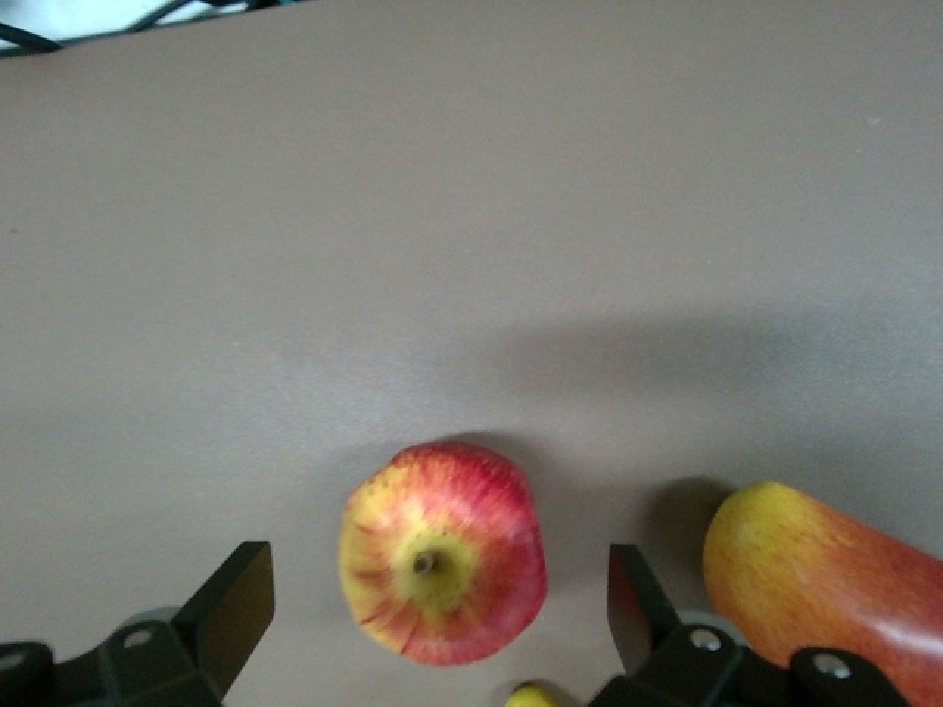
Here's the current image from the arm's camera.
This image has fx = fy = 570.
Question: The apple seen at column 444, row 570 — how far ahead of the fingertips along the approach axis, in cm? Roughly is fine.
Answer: about 1 cm

